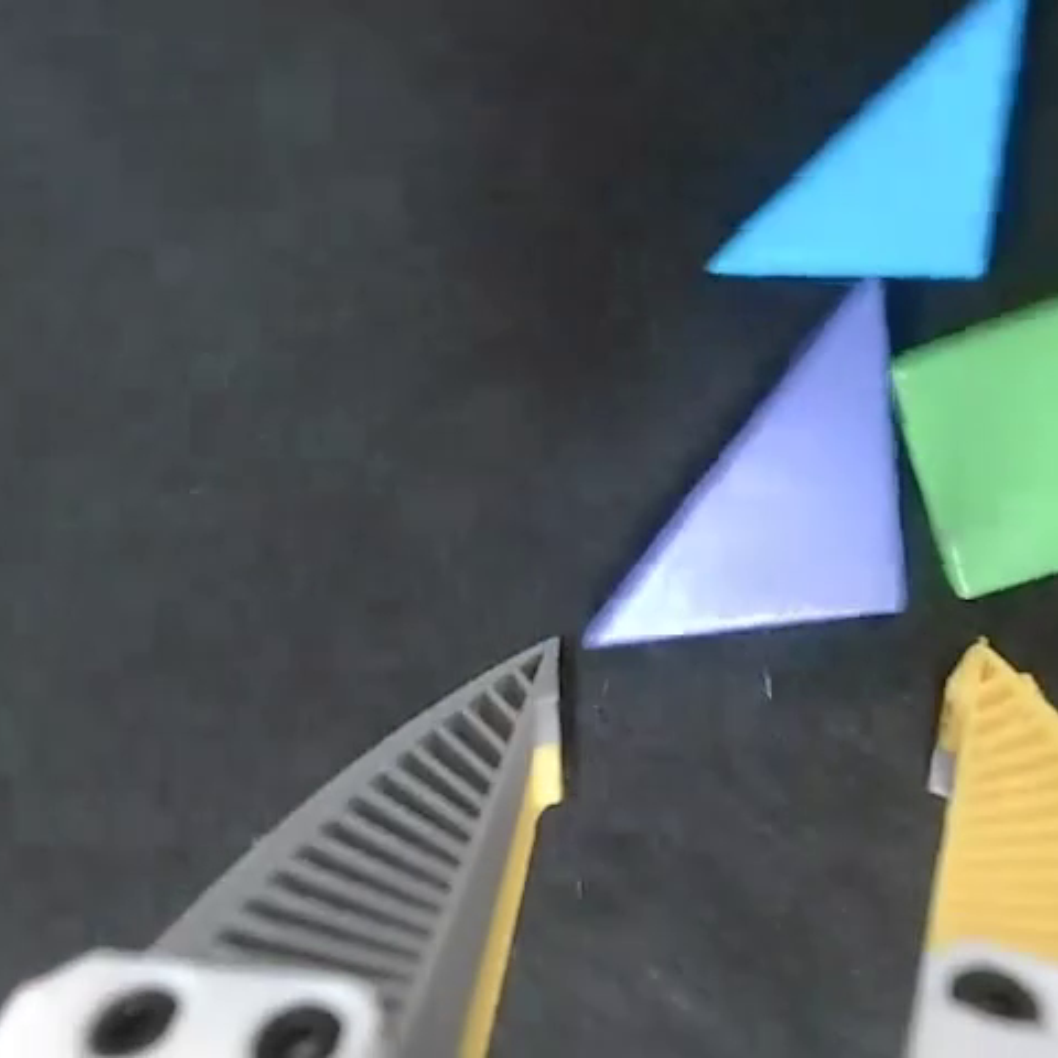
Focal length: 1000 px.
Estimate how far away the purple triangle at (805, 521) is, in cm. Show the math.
Physical size ≈ 3.3 cm
Opposite edges: (721, 455), (905, 599)
Size in the image = √((905 - 721)² + (599 - 455)²) = 234 px
Distance from the camera = focal length × physical size / size in the image = 1000 × 3.3 / 234 = 14.1 cm
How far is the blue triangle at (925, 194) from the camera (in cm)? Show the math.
Physical size ≈ 2.4 cm
Opposite edges: (852, 119), (988, 258)
Size in the image = √((988 - 852)² + (258 - 119)²) = 194 px
Distance from the camera = focal length × physical size / size in the image = 1000 × 2.4 / 194 = 12.4 cm
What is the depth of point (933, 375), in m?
0.129
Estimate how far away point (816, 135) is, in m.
0.129
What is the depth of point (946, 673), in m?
0.153
